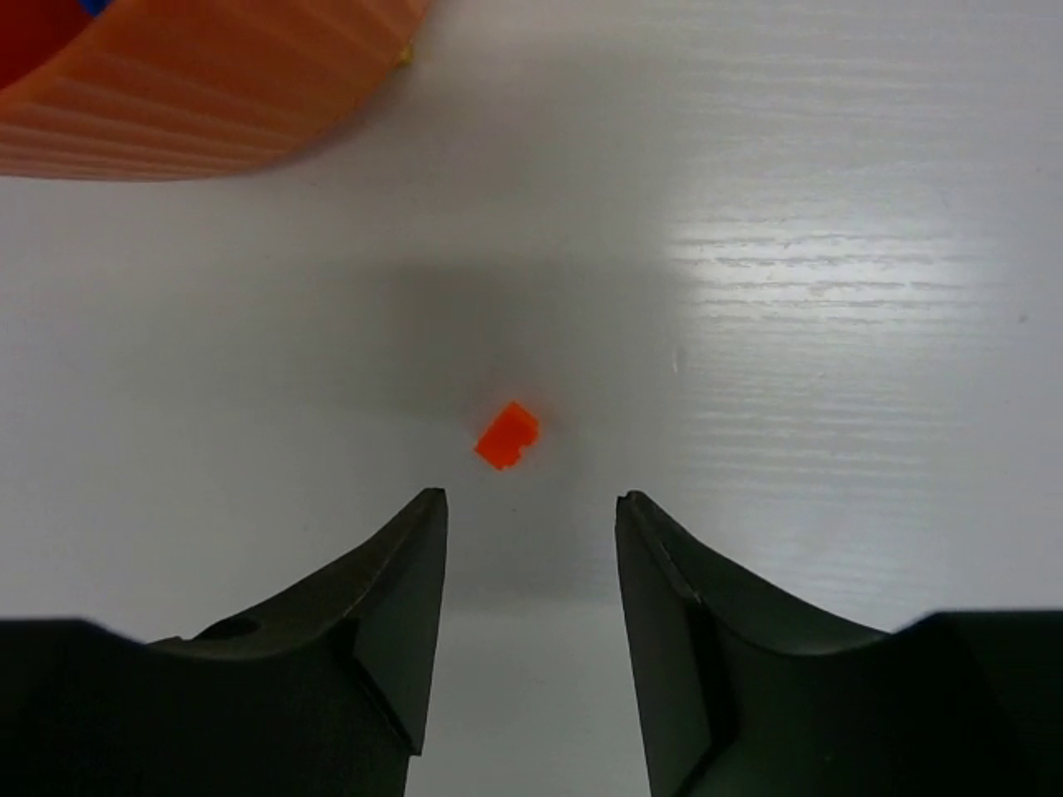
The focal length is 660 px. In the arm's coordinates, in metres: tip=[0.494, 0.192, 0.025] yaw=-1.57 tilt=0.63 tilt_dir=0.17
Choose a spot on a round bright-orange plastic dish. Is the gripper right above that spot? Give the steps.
Round bright-orange plastic dish: pixel (160, 90)
Spot straight below the gripper: (548, 453)
Gap right in the picture ≈ -0.045 m
Gap up in the picture ≈ 0.077 m
Picture right, in the arm's axes = (cos(yaw), sin(yaw)) = (cos(-1.57), sin(-1.57)) = (0.001, -1.000)
Picture up, in the arm's axes = (-sin(yaw), cos(yaw)) = (1.000, 0.001)
Move = gap right × picture right + gap up × picture up = -0.045 × (0.001, -1.000) + 0.077 × (1.000, 0.001) = (0.077, 0.045) m
Target = tip + move = (0.494, 0.192) + (0.077, 0.045) = (0.571, 0.237) m
Length of the move = √(0.077² + 0.045²) = 0.089 m
Lined up (within 0.02 m)? 0.089 ≥ 0.02, so no
